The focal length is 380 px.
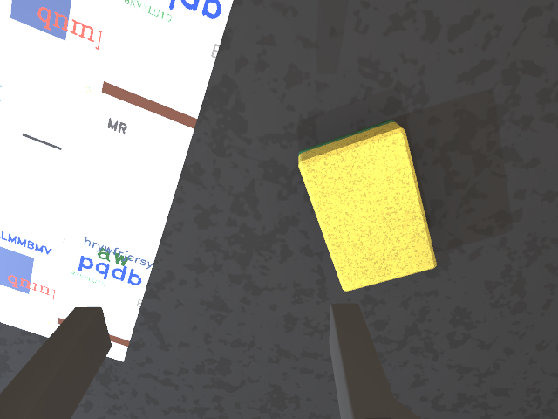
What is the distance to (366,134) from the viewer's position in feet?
0.660

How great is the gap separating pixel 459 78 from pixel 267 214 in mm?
134

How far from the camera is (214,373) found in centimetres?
29.9

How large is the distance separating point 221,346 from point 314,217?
12.9cm

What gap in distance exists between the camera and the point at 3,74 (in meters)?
0.213

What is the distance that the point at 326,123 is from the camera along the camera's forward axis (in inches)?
8.49

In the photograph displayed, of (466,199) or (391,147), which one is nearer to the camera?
(391,147)

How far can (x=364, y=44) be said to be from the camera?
0.198 m

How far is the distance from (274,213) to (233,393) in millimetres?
166

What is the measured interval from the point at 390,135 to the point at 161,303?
195 millimetres

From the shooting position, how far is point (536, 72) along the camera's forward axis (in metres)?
0.200

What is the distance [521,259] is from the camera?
0.245m

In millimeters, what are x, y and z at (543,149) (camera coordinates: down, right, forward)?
(-34, 152, 216)

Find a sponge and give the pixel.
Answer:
(369, 205)

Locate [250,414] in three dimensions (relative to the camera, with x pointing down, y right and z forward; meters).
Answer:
(0.172, -0.024, 0.316)

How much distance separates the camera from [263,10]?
0.636ft

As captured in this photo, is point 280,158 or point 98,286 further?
point 98,286
